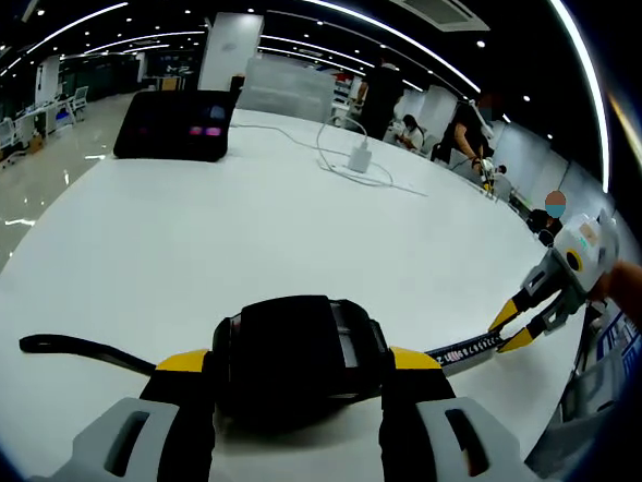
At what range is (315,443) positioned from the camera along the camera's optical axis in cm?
10.7

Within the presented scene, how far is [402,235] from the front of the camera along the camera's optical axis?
1.150 feet

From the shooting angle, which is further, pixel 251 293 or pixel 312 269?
pixel 312 269

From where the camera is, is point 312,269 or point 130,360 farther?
point 312,269

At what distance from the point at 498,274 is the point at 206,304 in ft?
1.683

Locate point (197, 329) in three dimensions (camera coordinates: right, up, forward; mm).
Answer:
(-91, -67, 146)

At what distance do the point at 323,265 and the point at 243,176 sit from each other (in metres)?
0.211

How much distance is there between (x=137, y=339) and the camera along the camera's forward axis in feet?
0.385

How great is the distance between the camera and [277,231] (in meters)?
0.264

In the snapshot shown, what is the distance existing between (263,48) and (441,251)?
6342 mm

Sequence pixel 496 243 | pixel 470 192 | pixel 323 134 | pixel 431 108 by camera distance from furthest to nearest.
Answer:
pixel 431 108, pixel 470 192, pixel 323 134, pixel 496 243

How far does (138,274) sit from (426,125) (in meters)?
6.644

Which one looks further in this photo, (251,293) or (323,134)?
(323,134)

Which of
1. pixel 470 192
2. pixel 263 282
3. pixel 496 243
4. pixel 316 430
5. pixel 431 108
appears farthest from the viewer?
pixel 431 108

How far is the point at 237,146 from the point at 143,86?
5779 mm

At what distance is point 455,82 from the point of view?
13.288ft

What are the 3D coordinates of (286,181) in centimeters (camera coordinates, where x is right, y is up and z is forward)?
(-5.8, 10.0, 37.5)

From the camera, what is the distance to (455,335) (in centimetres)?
21.5

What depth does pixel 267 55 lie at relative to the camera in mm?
4412

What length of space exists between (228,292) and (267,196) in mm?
176

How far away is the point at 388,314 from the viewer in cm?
21.5

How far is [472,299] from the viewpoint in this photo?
0.908ft

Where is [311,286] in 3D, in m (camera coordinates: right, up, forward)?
(-0.009, -0.043, 0.215)
